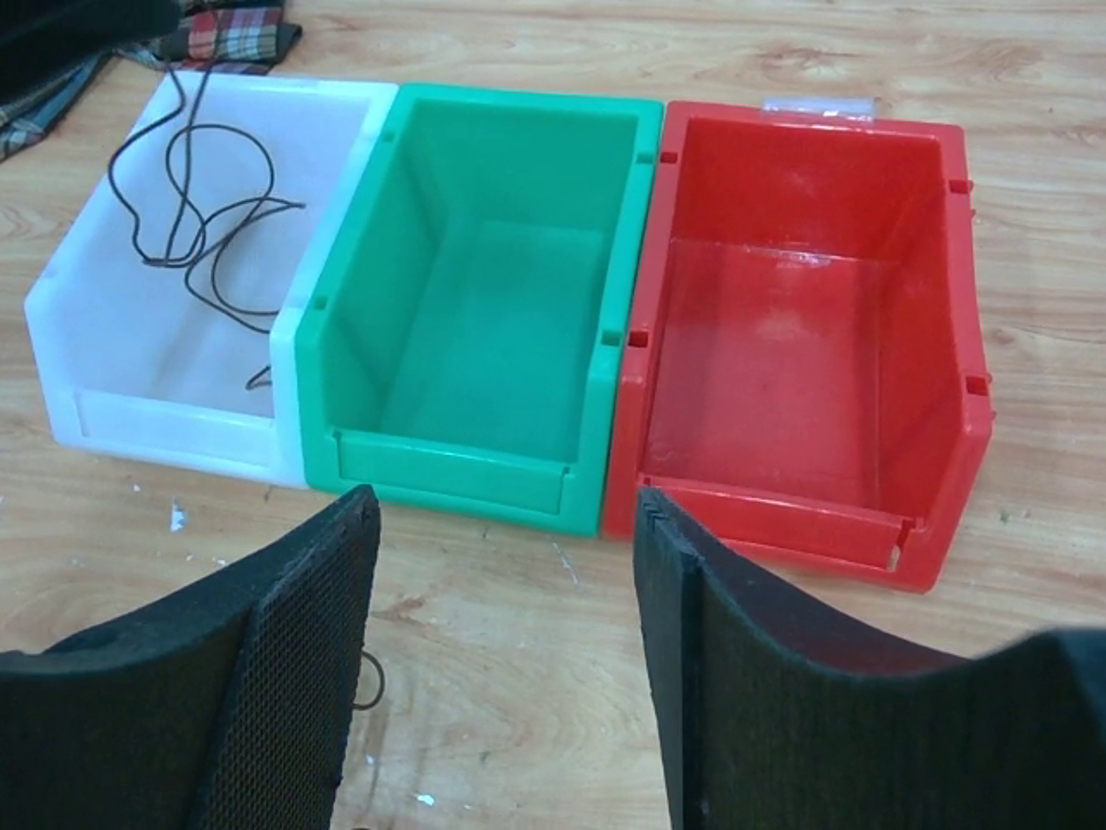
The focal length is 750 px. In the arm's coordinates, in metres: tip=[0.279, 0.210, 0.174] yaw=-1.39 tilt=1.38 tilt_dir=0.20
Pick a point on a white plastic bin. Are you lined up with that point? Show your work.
White plastic bin: at (149, 362)
Going straight down, the gripper lands at: (566, 666)
Offset right in the image ~ -0.200 m
Offset up in the image ~ 0.141 m
Image right, in the arm's axes = (cos(yaw), sin(yaw)) = (cos(-1.39), sin(-1.39)) = (0.180, -0.984)
Image up, in the arm's axes = (-sin(yaw), cos(yaw)) = (0.984, 0.180)
Move = offset right * image right + offset up * image up = -0.200 * (0.180, -0.984) + 0.141 * (0.984, 0.180) = (0.103, 0.222) m
Goal = tip + move = (0.279, 0.210) + (0.103, 0.222) = (0.382, 0.432) m
Length of the move = sqrt(0.103**2 + 0.222**2) = 0.245 m
Lined up (within 0.02 m)? 0.245 >= 0.02, so no
